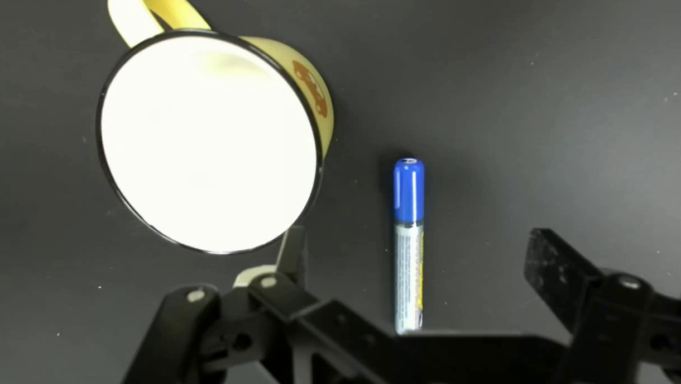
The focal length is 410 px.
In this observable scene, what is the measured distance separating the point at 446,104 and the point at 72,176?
0.247 meters

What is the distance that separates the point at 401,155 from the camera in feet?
0.813

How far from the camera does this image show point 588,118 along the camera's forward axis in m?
0.229

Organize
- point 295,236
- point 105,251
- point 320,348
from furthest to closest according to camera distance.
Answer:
point 105,251 → point 295,236 → point 320,348

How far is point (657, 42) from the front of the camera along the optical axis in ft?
0.692

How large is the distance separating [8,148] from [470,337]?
313mm

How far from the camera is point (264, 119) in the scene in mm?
158

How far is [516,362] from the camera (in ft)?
0.284

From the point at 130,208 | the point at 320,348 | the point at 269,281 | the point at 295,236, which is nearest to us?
the point at 320,348

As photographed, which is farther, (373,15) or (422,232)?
(422,232)

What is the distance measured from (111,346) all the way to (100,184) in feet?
0.483

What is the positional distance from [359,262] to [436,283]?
55 mm

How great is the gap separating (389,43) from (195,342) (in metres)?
0.184

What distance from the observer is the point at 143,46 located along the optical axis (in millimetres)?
152

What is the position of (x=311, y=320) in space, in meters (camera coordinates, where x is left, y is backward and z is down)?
(0.006, -0.091, 0.028)

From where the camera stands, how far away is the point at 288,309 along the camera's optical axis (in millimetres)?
99

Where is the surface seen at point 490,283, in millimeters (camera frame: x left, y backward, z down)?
(-101, -276, 62)

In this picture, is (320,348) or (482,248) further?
(482,248)

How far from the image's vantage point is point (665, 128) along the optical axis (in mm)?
226

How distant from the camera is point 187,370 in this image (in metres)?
0.083

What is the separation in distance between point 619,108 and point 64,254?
1.238 ft

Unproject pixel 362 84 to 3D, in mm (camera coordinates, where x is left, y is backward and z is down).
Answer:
(-13, -233, -61)
